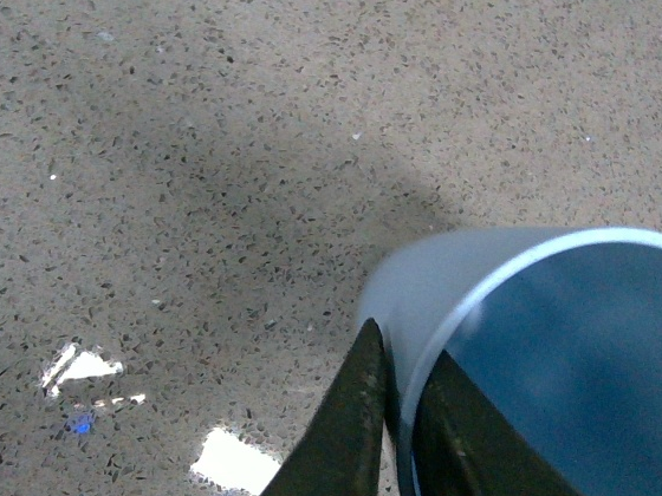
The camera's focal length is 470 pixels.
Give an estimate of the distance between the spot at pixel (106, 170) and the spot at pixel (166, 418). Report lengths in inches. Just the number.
3.4
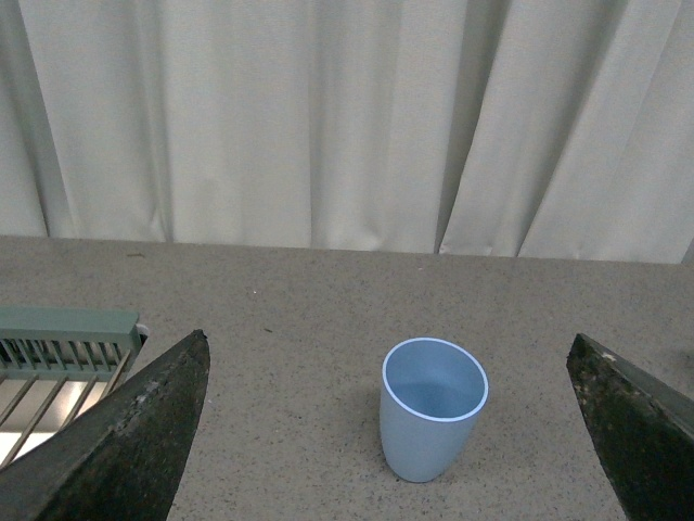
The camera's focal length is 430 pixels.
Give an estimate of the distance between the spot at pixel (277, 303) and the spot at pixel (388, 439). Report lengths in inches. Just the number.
10.1
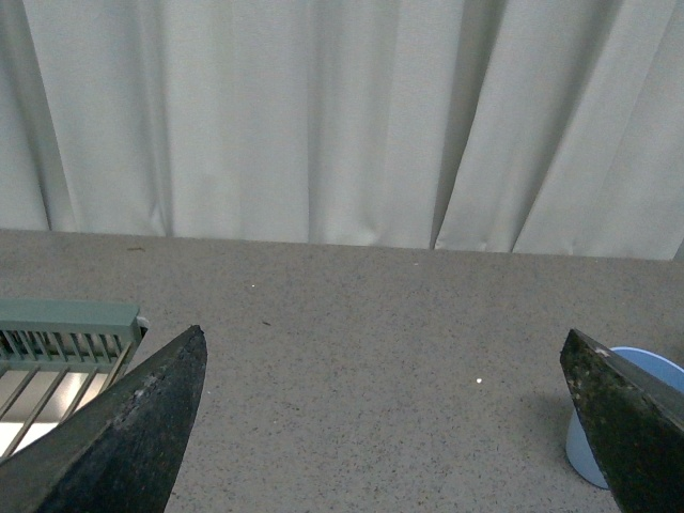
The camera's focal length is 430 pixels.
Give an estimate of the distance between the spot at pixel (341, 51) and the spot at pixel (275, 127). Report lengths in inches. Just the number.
4.9
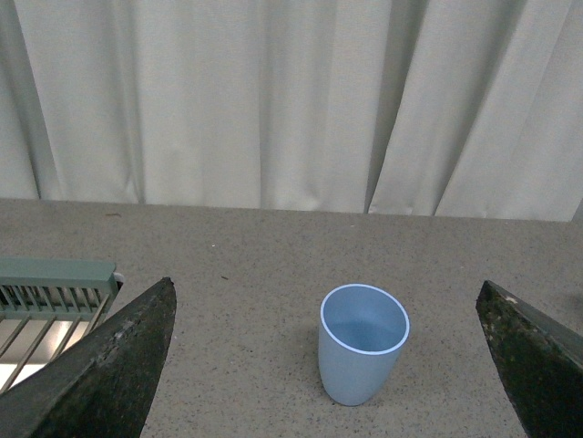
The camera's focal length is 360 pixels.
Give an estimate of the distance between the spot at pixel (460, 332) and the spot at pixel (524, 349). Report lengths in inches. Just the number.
16.2
